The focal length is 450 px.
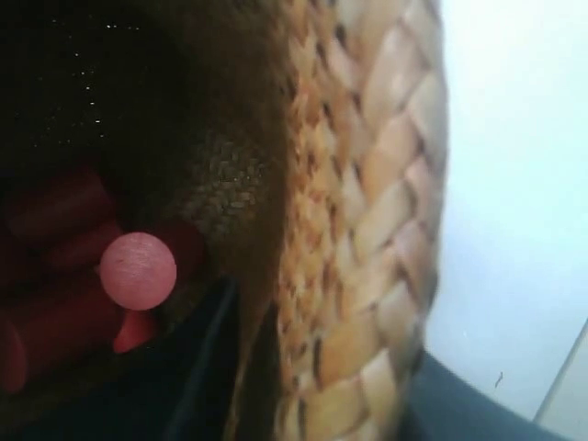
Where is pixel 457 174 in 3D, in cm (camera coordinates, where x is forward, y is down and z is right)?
(36.1, -2.1, 13.1)

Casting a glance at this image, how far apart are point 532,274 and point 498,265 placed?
1.32 inches

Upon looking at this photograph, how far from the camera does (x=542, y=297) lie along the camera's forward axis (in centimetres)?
38.4

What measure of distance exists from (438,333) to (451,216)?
0.309 feet

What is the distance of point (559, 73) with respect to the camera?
0.379 meters

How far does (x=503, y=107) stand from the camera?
368mm

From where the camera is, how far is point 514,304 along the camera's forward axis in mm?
378

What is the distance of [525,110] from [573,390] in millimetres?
244

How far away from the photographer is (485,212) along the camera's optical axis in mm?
368

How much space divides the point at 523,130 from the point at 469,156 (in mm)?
53

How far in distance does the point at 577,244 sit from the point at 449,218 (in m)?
0.125

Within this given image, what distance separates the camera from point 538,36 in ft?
1.224

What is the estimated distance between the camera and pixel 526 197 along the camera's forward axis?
0.376 metres

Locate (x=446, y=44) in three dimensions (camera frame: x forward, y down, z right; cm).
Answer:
(35.5, -12.1, 12.0)

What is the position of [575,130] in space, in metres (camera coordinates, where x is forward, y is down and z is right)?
(0.385, -0.059, 0.238)

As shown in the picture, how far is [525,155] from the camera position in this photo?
0.375 m

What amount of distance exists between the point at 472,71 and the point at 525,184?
10.2 centimetres

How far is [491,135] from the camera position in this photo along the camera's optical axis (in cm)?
36.7
